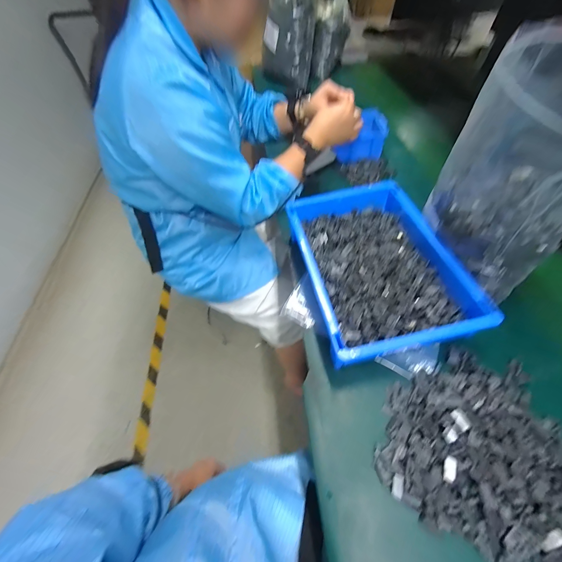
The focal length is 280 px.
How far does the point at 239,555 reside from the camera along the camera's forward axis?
0.302m

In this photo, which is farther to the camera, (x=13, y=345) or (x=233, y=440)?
(x=13, y=345)

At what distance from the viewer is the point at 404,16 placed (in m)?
1.220

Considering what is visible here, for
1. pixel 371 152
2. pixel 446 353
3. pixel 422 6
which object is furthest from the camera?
pixel 422 6

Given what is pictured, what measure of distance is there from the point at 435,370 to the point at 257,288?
46.6 cm

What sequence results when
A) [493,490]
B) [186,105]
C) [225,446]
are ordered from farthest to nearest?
1. [225,446]
2. [186,105]
3. [493,490]

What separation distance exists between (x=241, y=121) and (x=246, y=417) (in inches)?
39.49

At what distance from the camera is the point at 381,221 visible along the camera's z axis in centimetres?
51.0

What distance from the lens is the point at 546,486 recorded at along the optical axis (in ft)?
0.917

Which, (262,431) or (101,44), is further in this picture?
(262,431)

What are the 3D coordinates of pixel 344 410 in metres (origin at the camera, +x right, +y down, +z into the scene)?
(0.083, 0.168, 0.361)

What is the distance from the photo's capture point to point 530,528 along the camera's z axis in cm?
26.6

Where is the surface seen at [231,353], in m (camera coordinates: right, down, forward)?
(-0.213, 0.309, 1.189)

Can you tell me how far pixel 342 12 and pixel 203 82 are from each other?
0.782 meters

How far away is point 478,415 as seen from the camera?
1.069ft

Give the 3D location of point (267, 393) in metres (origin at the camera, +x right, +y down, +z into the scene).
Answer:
(-0.051, 0.439, 1.087)

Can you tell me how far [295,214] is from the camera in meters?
0.491

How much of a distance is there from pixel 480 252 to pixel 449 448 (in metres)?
0.249

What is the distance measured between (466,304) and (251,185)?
42.1cm

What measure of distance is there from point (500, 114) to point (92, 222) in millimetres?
2027

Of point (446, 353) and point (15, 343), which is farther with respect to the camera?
point (15, 343)

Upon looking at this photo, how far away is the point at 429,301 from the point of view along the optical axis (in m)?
0.397

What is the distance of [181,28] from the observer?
482mm
